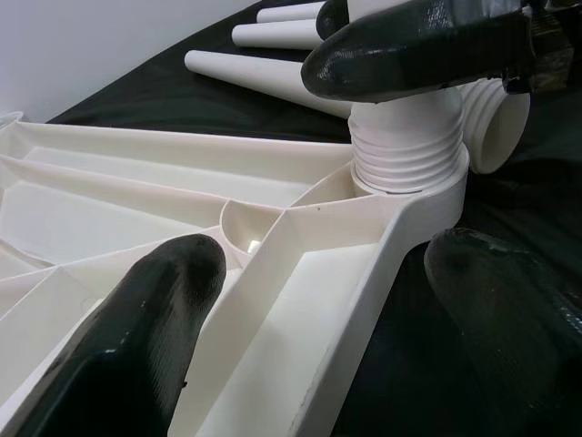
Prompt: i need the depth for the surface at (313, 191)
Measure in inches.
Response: 7.1

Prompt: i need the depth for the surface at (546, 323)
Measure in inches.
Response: 2.4

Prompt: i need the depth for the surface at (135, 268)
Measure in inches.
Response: 3.0

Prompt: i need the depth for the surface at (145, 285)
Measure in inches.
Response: 2.7

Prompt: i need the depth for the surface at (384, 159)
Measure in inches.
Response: 5.9

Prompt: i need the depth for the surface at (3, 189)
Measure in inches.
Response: 15.8

